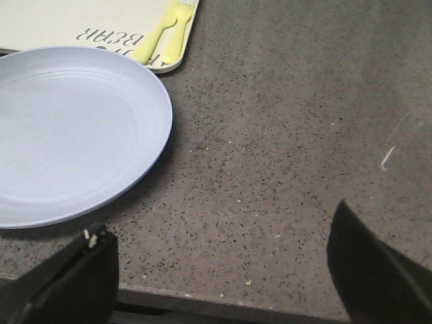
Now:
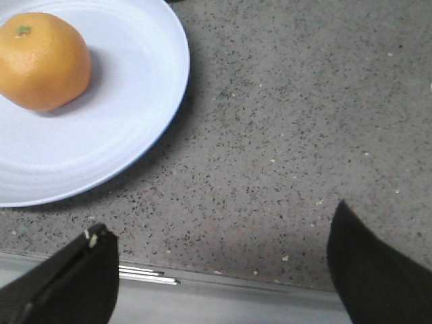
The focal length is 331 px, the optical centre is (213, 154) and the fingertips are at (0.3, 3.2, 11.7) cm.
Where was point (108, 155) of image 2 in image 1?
[96, 192]
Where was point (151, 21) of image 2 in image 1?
[141, 89]
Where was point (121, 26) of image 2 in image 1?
[115, 92]
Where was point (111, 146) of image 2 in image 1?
[99, 185]
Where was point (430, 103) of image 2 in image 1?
[365, 161]
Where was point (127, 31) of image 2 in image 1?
[120, 96]
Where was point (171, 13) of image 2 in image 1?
[158, 82]
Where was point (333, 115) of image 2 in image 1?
[288, 167]
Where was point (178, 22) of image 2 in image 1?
[164, 88]
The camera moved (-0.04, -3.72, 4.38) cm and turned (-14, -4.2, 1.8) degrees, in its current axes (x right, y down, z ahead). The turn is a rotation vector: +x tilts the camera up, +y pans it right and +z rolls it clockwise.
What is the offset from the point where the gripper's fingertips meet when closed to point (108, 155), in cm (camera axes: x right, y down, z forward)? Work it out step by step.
In image 1: (96, 192)
Lens distortion: small
Corrected for the turn = (96, 192) rotated by (14, 4.2, -1.8) degrees = (123, 114)
Disparity in y = 114 - 155 = -41 px
Pixels from centre = 114 - 154 = -40 px
Depth = (focal length * move down - pixels from centre * move ahead) / disparity = (331 * (-3.72) - (-40) * 4.38) / (-41) = (-1231.32 - (-175.2)) / (-41) = -1056.12 / (-41) = 25.8 cm
Right of the camera = (x - centre x) * depth / focal length = (108 - 213) * 25.8 / 331 = -8.2 cm
Down from the camera = (y - centre y) * depth / focal length = (155 - 154) * 25.8 / 331 = 0.1 cm
From the fingertips = (right, down, depth) - fingertips = (-8.2, 0.1, 25.8) - (0.3, 3.2, 11.7) = (-8.5, -3.1, 14.1) cm
Between the fingers? no
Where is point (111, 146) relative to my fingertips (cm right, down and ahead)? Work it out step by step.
In image 1: (99, 185)
Lens distortion: small
Corrected for the turn = (99, 185) rotated by (14, 4.2, -1.8) degrees = (125, 107)
Disparity in y = 107 - 146 = -39 px
Pixels from centre = 107 - 154 = -47 px
Depth = (focal length * move down - pixels from centre * move ahead) / disparity = (331 * (-3.72) - (-47) * 4.38) / (-39) = (-1231.32 - (-205.86)) / (-39) = -1025.46 / (-39) = 26.3 cm
Right of the camera = (x - centre x) * depth / focal length = (111 - 213) * 26.3 / 331 = -8.1 cm
Down from the camera = (y - centre y) * depth / focal length = (146 - 154) * 26.3 / 331 = -0.6 cm
From the fingertips = (right, down, depth) - fingertips = (-8.1, -0.6, 26.3) - (0.3, 3.2, 11.7) = (-8.4, -3.8, 14.6) cm
Between the fingers? no
